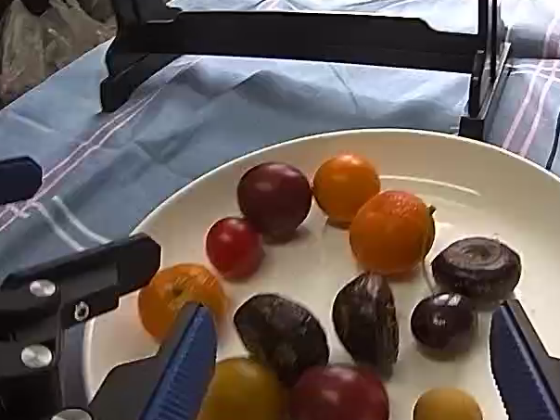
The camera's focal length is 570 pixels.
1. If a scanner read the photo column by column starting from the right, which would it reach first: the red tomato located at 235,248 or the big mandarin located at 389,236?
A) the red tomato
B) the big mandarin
B)
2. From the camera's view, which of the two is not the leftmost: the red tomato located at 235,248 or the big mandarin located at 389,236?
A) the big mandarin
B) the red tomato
A)
